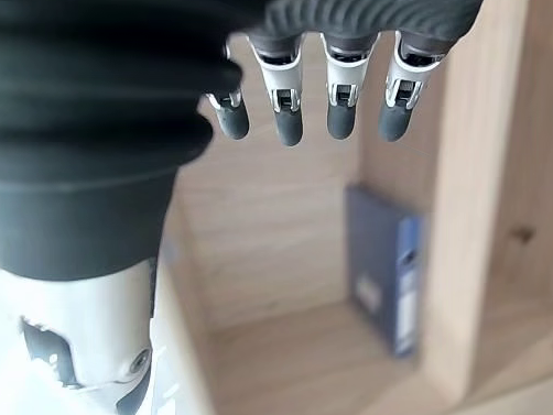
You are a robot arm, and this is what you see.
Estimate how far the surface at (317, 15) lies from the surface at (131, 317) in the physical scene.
3.0 in
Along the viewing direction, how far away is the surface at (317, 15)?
3.2 in
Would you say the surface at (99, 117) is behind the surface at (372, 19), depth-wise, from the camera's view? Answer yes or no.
no
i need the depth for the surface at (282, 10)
3.1 in
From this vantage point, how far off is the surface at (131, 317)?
2.4 in
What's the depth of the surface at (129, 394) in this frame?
2.8 in
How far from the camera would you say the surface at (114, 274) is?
2.2 in
